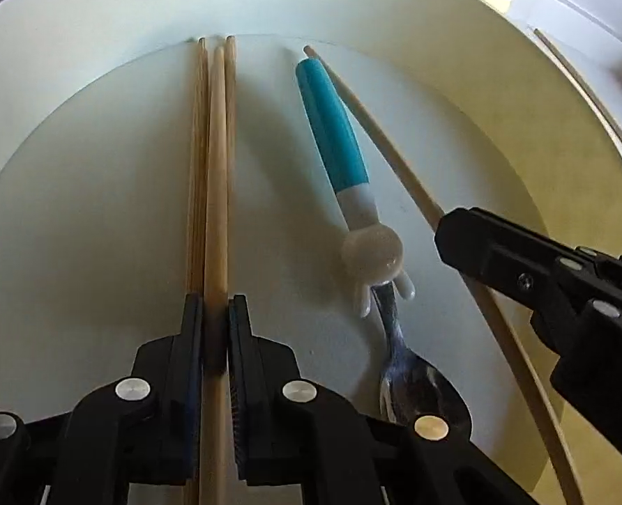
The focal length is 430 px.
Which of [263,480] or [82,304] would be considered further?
[82,304]

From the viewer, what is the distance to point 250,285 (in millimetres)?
145

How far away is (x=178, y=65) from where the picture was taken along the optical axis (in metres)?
0.166

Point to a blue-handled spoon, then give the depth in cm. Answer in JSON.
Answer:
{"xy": [329, 125], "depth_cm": 15.2}

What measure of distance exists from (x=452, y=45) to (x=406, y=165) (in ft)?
0.221

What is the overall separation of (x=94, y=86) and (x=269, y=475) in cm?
15.9

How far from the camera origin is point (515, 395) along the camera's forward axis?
0.161 m

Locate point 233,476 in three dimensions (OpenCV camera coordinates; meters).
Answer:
(-0.021, 0.072, 0.122)

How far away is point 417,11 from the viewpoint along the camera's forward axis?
6.89 inches

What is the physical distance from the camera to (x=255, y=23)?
0.177m

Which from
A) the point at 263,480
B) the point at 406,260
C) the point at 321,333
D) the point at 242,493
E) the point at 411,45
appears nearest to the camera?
the point at 263,480

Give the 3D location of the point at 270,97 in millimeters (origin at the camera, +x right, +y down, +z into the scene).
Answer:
(-16, -66, 174)

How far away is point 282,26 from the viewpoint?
183 millimetres

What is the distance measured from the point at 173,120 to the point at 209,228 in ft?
0.162

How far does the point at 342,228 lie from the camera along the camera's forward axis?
0.532ft

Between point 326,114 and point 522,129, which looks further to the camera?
point 522,129

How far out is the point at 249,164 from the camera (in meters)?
0.160

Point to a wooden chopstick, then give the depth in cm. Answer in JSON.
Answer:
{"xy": [214, 181], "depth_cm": 15.0}

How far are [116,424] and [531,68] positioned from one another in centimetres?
20.9
